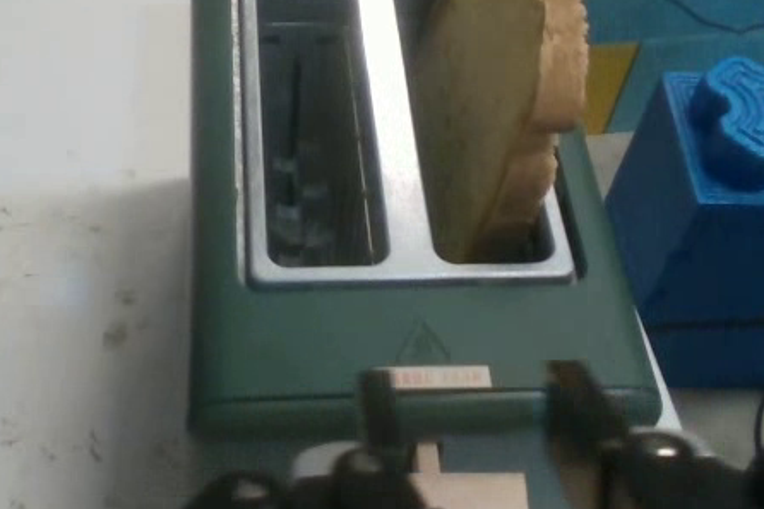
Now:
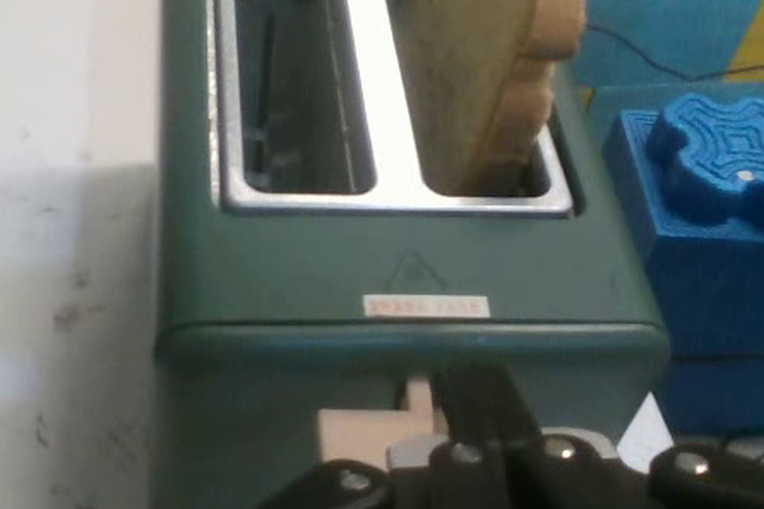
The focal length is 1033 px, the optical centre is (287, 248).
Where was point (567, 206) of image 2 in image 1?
[569, 271]
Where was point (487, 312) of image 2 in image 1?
[488, 382]
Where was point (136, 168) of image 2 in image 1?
[176, 185]
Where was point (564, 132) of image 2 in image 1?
[569, 191]
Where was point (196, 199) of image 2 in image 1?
[223, 272]
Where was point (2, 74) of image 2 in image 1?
[48, 91]
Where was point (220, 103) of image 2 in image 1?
[245, 173]
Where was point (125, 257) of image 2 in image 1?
[168, 274]
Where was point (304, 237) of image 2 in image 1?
[322, 311]
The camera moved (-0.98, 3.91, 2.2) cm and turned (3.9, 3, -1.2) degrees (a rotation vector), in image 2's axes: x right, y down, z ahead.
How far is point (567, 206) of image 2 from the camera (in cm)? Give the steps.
In image 1: (569, 271)
Lens distortion: small
With the camera's turn undone = (569, 271) rotated by (-3.9, -3, 1.2) degrees = (511, 346)
Shift in y = 346 - 206 = 140 px
Pixels from centre = 346 - 248 = 98 px
Depth = (focal length * move down - pixels from centre * move ahead) / shift = (1033 * 3.91 - 98 * 2.2) / 140 = (4039.03 - 215.6) / 140 = 3823.43 / 140 = 27.3 cm
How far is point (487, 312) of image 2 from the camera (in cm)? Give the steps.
In image 1: (488, 382)
Lens distortion: small
With the camera's turn undone = (488, 382) rotated by (-3.9, -3, 1.2) degrees = (431, 456)
Shift in y = 456 - 312 = 144 px
Pixels from centre = 456 - 248 = 208 px
Depth = (focal length * move down - pixels from centre * move ahead) / shift = (1033 * 3.91 - 208 * 2.2) / 144 = (4039.03 - 457.6) / 144 = 3581.43 / 144 = 24.9 cm
